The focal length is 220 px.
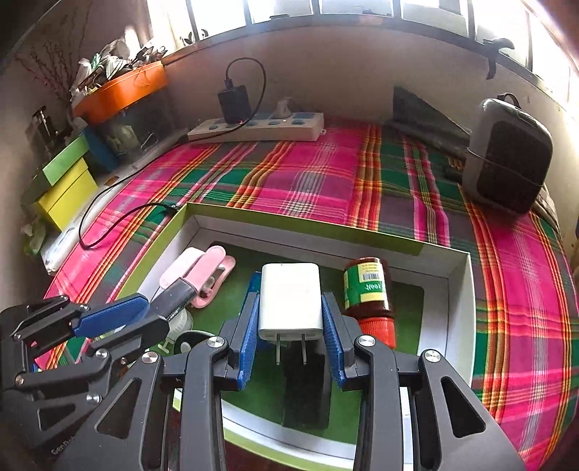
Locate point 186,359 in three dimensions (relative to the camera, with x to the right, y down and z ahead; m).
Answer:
(-0.037, 0.042, 0.067)

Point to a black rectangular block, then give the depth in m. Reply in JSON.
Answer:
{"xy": [308, 391], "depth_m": 0.114}

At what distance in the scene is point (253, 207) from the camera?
0.752ft

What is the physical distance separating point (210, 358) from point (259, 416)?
0.246 feet

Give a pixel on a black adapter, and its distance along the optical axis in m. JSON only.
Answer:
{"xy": [234, 101], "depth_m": 0.320}

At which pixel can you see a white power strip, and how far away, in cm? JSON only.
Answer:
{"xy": [261, 129], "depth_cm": 32.4}

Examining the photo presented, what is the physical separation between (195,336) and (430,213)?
9.07 inches

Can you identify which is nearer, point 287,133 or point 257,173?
point 257,173

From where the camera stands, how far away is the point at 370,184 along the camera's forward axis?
0.757ft

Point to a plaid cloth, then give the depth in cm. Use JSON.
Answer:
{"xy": [318, 181], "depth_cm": 24.0}

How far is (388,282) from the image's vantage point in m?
0.12

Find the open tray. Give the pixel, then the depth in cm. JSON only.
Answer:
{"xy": [467, 290], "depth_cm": 10.7}

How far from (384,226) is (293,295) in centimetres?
12.5

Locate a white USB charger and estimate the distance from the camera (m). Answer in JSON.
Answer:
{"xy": [290, 297], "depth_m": 0.111}

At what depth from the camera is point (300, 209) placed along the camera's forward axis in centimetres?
21.8

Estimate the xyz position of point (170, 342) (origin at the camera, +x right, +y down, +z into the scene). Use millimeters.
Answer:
(-89, 75, 141)

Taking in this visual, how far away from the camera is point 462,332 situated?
0.326 feet

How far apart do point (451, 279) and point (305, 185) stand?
0.17m

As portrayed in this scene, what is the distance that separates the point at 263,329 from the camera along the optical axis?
4.03 inches

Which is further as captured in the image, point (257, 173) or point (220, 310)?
point (257, 173)

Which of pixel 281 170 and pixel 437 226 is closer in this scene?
pixel 437 226

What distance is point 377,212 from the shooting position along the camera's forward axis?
0.20 meters

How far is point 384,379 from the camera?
5.8 centimetres
